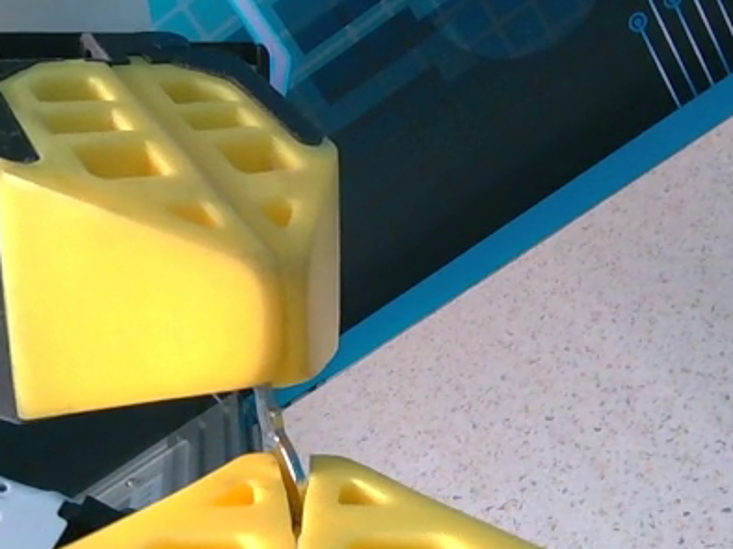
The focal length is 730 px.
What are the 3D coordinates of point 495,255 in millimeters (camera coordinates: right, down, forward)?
(120, -18, 701)

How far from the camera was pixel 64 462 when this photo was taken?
0.740 metres

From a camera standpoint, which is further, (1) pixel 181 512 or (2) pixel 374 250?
(2) pixel 374 250

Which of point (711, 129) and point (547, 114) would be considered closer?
point (711, 129)

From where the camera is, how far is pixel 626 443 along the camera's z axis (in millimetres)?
450

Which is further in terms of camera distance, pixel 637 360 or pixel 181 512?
pixel 637 360

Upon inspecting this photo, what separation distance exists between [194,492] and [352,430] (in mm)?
527

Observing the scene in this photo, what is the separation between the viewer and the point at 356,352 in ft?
2.313

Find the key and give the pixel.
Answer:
[281, 440]

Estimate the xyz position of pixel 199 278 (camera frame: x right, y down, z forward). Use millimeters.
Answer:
(-19, 0, 80)

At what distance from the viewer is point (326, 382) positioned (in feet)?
2.215

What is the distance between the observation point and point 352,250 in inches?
28.32

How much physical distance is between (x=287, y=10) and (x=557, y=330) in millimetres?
347

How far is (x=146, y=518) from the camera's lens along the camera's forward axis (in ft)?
0.245

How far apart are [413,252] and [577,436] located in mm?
298

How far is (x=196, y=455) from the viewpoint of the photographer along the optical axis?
697 mm

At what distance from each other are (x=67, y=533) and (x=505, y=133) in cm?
51.1

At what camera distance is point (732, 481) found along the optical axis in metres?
0.400
